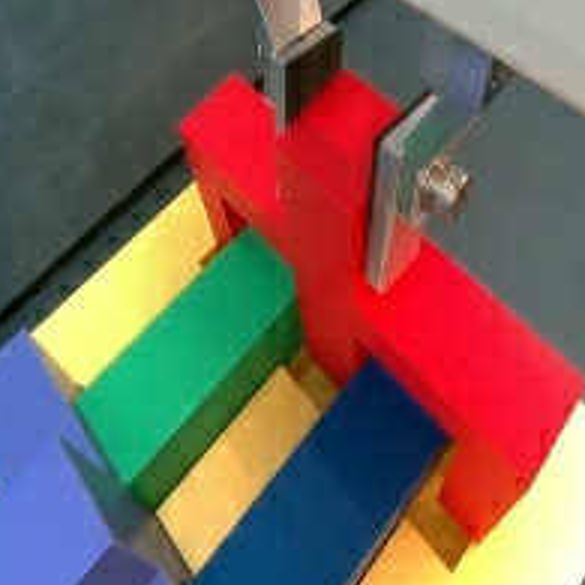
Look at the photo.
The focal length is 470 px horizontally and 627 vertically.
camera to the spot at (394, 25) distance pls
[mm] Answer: 395 millimeters
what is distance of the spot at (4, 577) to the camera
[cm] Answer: 11.4 centimeters
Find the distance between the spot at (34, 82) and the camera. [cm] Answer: 30.0 centimeters
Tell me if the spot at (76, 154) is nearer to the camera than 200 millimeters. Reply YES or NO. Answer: NO
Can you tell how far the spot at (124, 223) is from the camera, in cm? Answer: 33.2 centimeters
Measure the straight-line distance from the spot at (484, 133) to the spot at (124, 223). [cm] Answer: 26.0 centimeters
